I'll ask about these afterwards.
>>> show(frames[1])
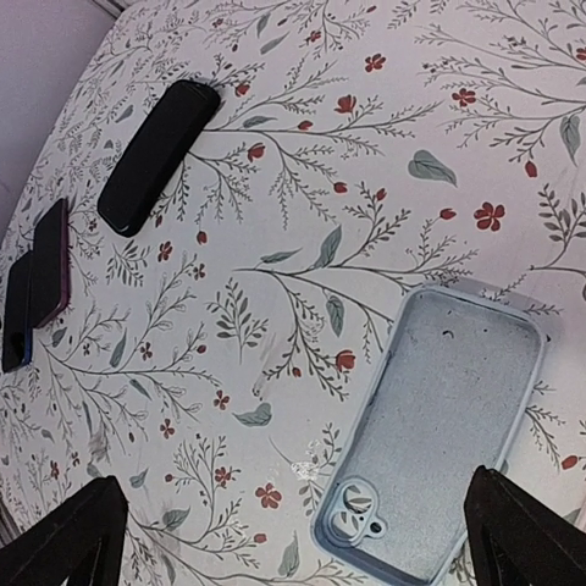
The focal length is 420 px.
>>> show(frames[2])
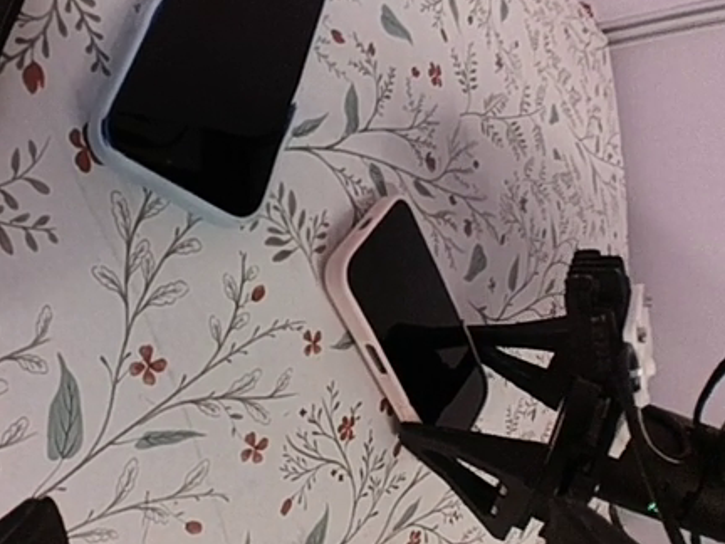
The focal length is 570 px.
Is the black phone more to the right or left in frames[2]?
left
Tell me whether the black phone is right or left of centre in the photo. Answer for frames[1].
left
